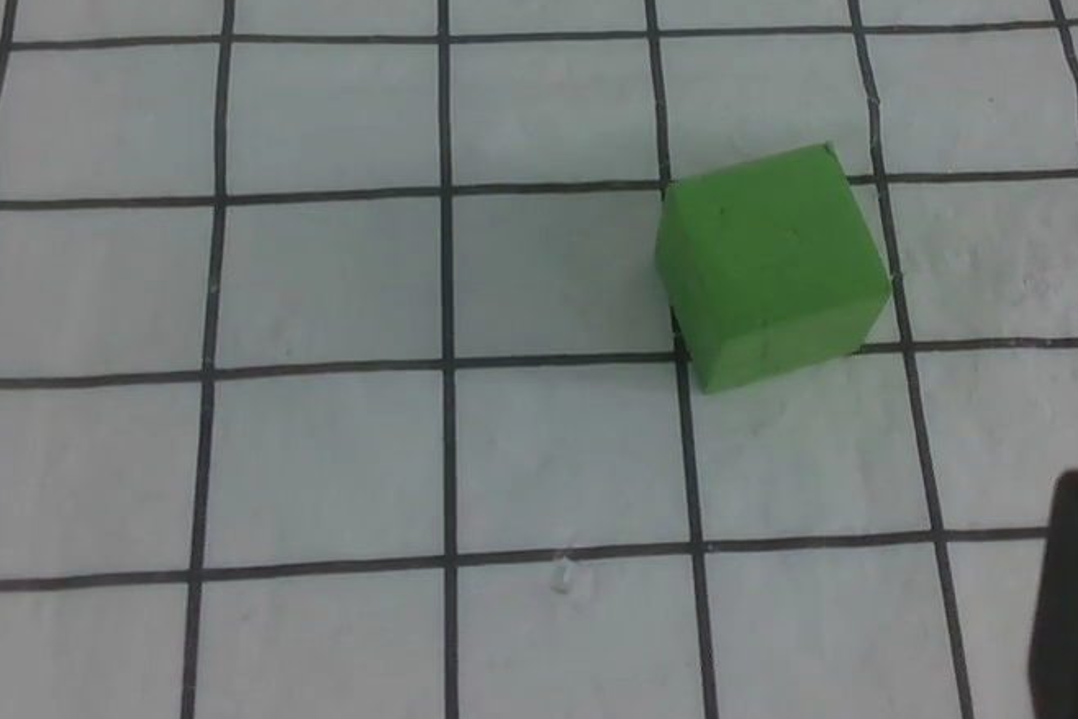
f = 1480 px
object width the green cube (m) = 0.043
